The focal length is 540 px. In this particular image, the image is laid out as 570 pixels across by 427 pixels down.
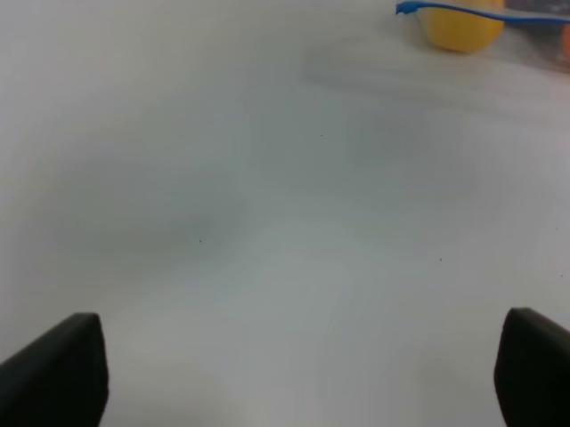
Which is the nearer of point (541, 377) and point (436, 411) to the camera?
point (541, 377)

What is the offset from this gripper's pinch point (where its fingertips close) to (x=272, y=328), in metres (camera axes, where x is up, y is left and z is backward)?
(-0.045, 0.015, -0.239)

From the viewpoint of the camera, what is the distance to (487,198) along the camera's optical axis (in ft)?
1.39

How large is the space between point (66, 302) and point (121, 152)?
136 mm

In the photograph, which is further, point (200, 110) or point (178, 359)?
point (200, 110)

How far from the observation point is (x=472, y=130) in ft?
1.52

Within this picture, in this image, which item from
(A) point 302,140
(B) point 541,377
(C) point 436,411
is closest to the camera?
(B) point 541,377

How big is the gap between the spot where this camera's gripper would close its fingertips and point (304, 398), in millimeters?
229

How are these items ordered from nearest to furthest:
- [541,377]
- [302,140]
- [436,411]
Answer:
[541,377] < [436,411] < [302,140]

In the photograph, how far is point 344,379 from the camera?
344 millimetres

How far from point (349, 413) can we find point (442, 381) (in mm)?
64

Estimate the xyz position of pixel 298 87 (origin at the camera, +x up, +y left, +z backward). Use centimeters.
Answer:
(11.8, -0.8, -49.2)

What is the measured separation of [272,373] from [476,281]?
0.16m

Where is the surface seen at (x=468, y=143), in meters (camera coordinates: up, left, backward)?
(0.061, -0.149, -0.455)

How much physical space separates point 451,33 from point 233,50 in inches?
7.96

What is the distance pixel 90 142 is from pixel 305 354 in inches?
9.98

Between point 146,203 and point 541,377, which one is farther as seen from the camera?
point 146,203

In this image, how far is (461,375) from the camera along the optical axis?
1.142 feet

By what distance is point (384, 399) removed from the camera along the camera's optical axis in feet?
1.11

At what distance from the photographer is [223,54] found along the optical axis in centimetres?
51.6

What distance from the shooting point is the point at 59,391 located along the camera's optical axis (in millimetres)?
102

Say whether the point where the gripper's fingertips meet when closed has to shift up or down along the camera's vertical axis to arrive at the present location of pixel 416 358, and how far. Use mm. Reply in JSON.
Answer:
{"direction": "down", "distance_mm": 62}

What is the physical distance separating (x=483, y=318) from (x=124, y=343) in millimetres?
241

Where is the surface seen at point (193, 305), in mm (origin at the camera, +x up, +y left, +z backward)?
(-61, 66, -372)

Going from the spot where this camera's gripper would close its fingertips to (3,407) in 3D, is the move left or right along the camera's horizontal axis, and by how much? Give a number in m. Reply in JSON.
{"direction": "left", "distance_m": 0.048}

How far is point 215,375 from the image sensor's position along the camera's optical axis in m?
0.34

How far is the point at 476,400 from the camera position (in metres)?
0.34
